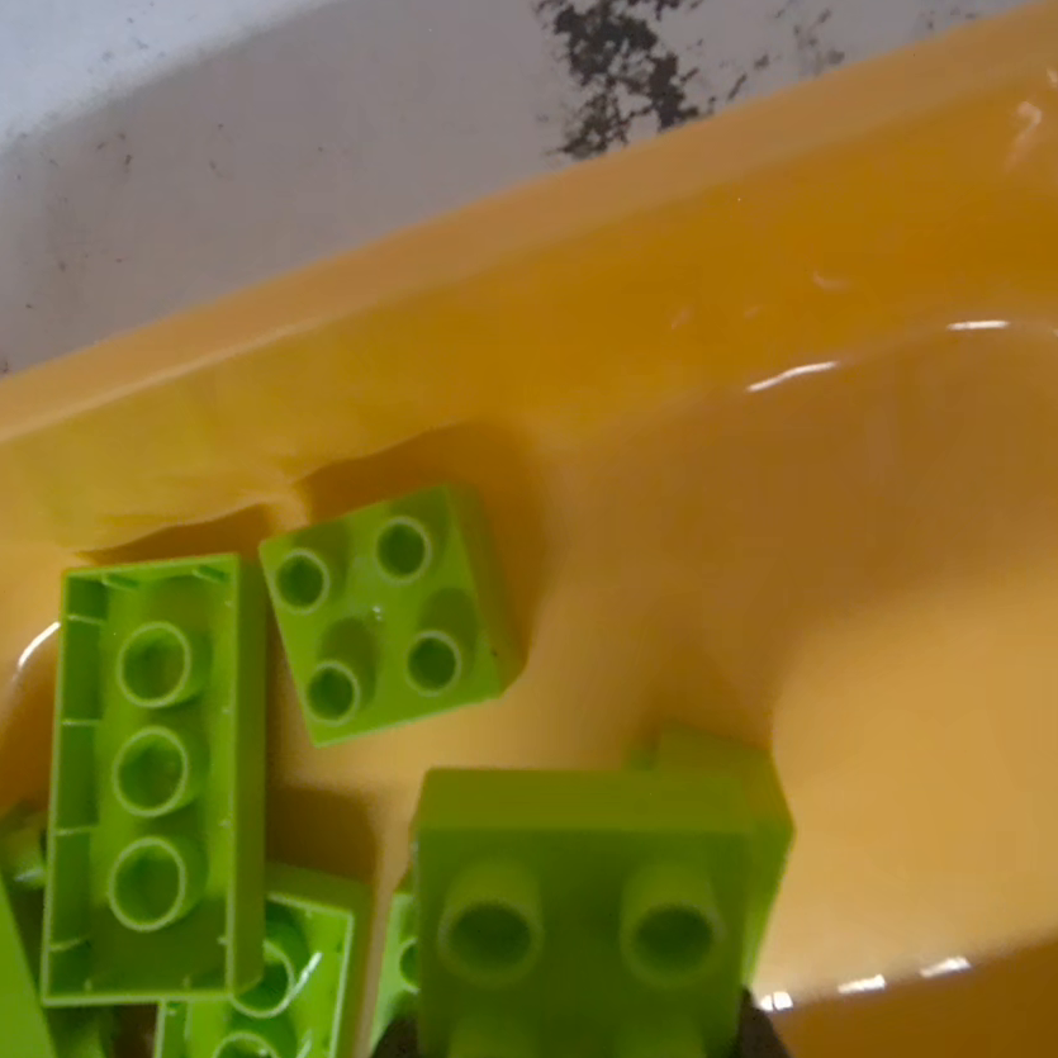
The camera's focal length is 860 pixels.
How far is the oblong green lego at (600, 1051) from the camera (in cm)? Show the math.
Actual size ≈ 2.9 cm
Edge pixels: (422, 1047), (728, 1055)
Size in the image = √((728 − 422)² + (1055 − 1047)²) = 306 px
Distance = focal length × actual size ÷ size in the image = 860 × 2.9 ÷ 306 = 8.2 cm
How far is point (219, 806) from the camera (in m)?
0.137
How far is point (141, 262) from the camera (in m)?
0.152
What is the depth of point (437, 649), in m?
0.129
